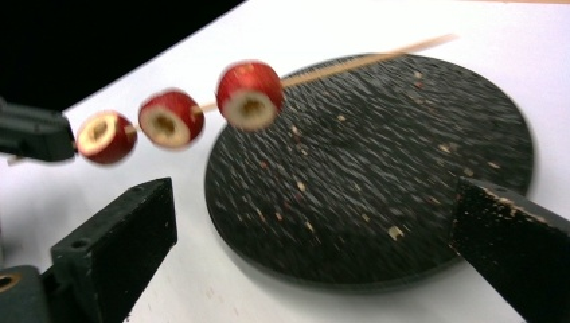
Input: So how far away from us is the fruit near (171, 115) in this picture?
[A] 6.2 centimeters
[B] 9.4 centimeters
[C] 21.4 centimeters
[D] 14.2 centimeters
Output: [D] 14.2 centimeters
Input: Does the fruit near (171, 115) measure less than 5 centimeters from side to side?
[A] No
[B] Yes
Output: [B] Yes
